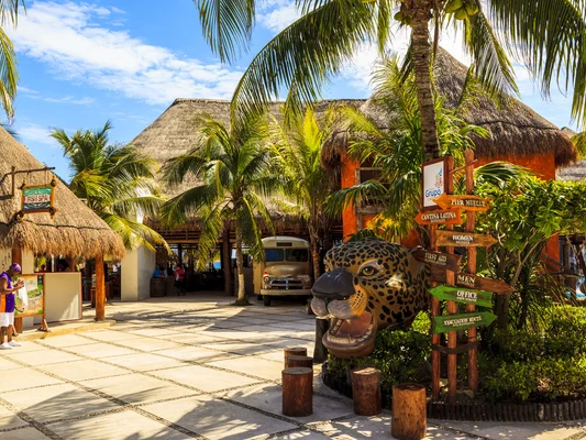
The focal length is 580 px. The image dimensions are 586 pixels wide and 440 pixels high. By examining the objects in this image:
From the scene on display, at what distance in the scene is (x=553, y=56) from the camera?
6.02m

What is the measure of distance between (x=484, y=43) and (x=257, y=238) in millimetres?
9310

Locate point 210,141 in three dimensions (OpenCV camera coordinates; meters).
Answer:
(-2.28, -2.18, 16.19)

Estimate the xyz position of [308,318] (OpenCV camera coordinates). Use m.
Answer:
(0.36, 2.30, 13.68)

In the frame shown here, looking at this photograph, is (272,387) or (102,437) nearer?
(102,437)

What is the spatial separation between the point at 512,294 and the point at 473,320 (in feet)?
5.21

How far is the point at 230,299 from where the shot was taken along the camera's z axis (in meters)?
20.1

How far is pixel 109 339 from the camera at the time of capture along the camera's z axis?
10834 mm

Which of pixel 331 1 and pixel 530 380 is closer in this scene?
pixel 530 380

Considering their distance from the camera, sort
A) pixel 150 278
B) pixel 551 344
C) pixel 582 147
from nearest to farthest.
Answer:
pixel 551 344 → pixel 582 147 → pixel 150 278

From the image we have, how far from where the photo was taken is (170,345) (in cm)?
981

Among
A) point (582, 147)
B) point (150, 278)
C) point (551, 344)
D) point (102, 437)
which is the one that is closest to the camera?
point (102, 437)

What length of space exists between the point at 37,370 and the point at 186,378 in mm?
2323

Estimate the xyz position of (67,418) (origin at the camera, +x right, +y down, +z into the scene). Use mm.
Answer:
(-2087, 1838, 5432)

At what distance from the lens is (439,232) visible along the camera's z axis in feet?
17.5

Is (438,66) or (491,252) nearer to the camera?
(491,252)

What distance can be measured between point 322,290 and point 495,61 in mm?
4760

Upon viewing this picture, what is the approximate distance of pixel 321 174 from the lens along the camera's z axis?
14916 millimetres

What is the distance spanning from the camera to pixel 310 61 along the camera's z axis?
297 inches

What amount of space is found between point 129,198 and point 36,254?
4997 millimetres

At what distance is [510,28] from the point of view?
6312 mm

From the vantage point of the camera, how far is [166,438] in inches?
188

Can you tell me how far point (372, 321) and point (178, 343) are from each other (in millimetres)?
5079
